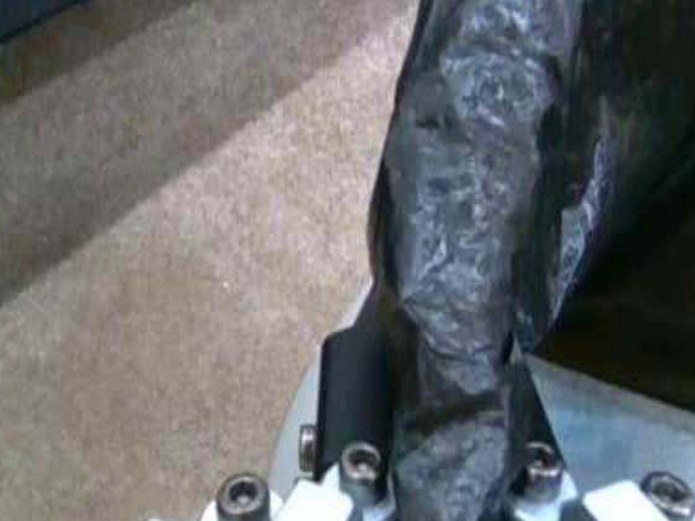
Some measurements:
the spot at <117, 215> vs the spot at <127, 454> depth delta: 7.8 centimeters
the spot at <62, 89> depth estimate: 52.9 centimeters
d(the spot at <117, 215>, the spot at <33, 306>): 8.5 centimeters
